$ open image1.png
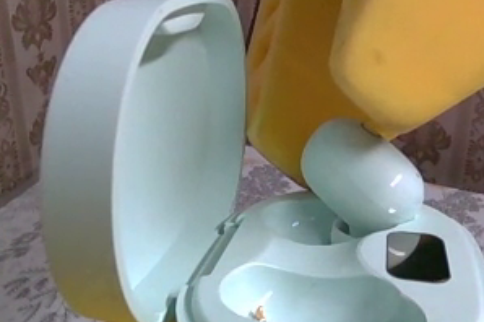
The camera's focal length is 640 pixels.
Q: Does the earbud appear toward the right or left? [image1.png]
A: Right.
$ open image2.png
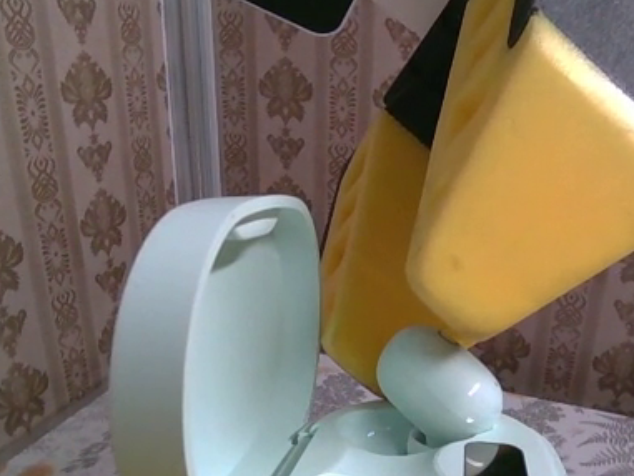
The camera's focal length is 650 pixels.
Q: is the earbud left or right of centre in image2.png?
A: Right.
